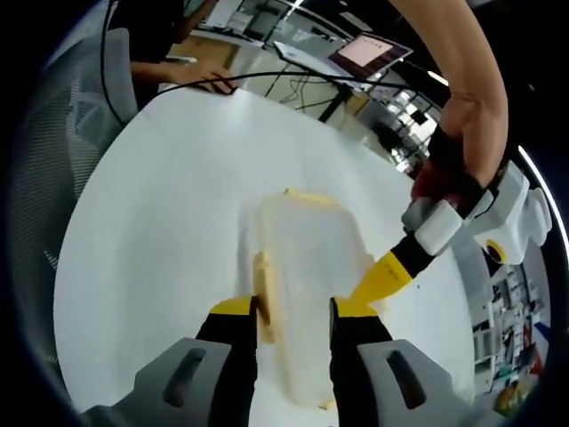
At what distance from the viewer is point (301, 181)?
305 millimetres

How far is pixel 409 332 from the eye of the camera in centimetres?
24.3

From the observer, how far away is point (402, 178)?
68.2 centimetres

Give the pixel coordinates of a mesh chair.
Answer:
[53,151]

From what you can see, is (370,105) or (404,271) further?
(370,105)

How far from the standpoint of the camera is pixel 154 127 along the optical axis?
209mm

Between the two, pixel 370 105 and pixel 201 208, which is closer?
pixel 201 208

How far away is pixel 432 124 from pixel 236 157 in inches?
218.51

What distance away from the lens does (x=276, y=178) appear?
277 mm

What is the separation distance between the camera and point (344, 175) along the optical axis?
39.6cm

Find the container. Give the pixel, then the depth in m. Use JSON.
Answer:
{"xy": [307, 267], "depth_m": 0.220}

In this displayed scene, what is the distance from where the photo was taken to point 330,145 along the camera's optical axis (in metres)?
0.45

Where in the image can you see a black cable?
(284,73)

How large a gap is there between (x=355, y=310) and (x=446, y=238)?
0.07m

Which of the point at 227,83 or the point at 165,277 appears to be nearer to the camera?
the point at 165,277

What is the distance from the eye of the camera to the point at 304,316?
7.21 inches

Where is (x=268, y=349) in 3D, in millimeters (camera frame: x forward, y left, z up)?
(146, 23, -126)

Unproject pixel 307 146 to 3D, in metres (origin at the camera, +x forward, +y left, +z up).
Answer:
(0.384, -0.032, 0.150)

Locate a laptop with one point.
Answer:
(360, 53)

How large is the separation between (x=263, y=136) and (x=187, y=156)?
0.508 feet

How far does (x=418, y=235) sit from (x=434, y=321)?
0.41m
